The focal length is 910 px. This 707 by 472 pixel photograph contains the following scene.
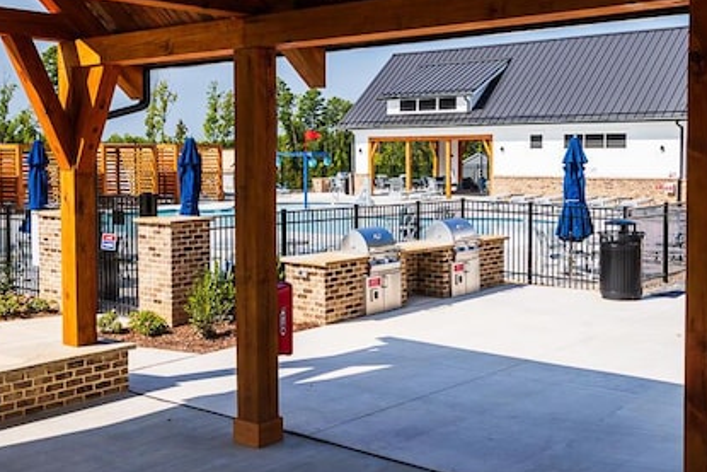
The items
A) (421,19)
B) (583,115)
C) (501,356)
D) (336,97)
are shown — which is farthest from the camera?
(336,97)

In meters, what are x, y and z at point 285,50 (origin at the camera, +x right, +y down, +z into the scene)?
(-0.56, -1.53, 7.46)

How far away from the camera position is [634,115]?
3499 centimetres

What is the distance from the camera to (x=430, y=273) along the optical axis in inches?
573

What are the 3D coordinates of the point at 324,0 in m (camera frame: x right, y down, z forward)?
(-0.23, -1.89, 7.28)

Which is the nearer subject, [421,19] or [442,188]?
[421,19]

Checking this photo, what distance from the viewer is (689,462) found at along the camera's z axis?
5.38 metres

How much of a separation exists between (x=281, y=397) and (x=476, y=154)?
43409 millimetres

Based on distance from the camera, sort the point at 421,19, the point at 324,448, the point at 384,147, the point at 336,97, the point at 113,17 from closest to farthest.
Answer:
the point at 421,19
the point at 324,448
the point at 113,17
the point at 384,147
the point at 336,97

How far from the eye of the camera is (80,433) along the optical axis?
301 inches

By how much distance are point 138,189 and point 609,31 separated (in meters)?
21.6

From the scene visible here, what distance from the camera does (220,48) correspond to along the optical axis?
744 cm

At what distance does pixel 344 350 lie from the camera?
35.8ft

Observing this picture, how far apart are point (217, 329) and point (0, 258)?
6.98 metres

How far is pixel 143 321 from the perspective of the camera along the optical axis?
1148cm

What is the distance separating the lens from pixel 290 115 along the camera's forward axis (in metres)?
54.1

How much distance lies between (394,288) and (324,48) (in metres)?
6.30

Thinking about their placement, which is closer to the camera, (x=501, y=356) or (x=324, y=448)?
(x=324, y=448)

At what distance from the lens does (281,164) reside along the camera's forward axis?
47.1 m

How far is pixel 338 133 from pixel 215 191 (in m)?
14.5

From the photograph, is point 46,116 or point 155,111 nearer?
point 46,116

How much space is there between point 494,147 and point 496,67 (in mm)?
4066

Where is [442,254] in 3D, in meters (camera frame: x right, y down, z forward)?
(1.38, 0.29, 14.50)
